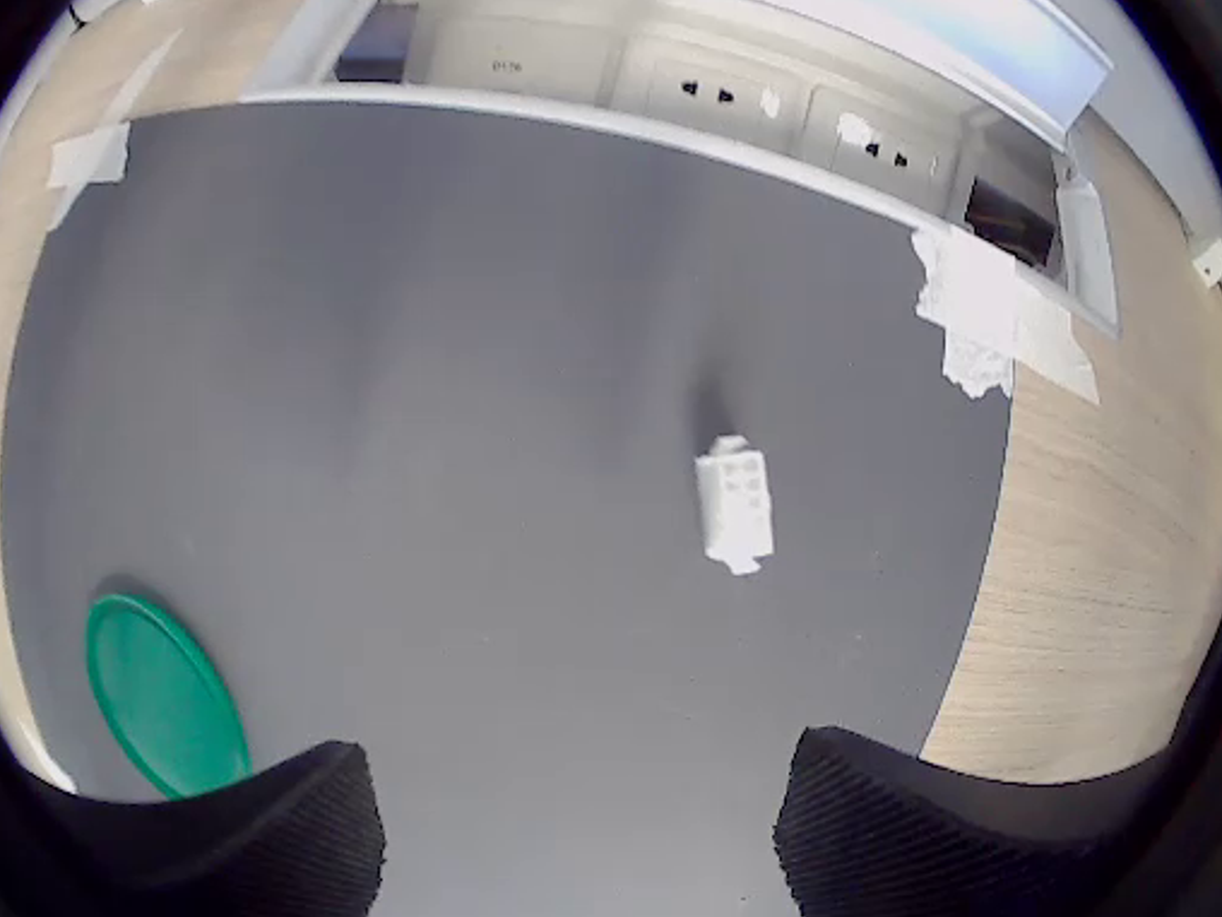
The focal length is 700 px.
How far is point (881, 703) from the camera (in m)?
0.154
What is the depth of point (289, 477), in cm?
15.8
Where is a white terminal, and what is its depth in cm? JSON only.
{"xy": [730, 475], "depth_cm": 14.0}
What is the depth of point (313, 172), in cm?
16.8
